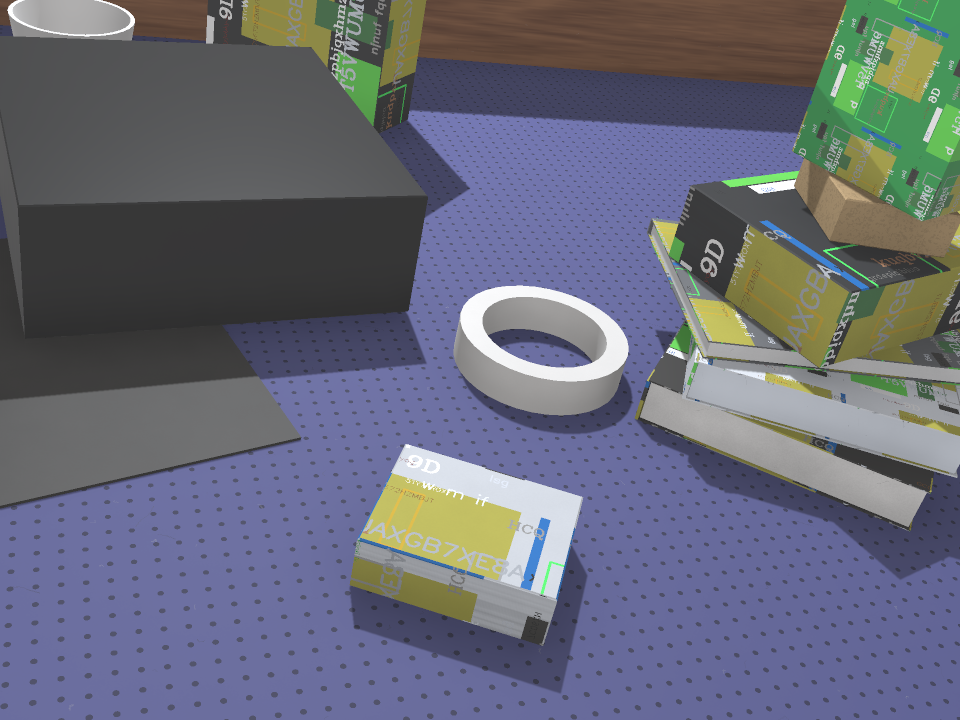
is the roll of tape thinner than 1.9 inches across
Format: JSON Answer: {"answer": false}
Guess how far the roll of tape is from the lens. (Unit: inches) Format: JSON Answer: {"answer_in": 24.1}
How far is the box near (x=195, y=188) from where the picture was taken? (Unit: inches) Format: JSON Answer: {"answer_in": 23.5}
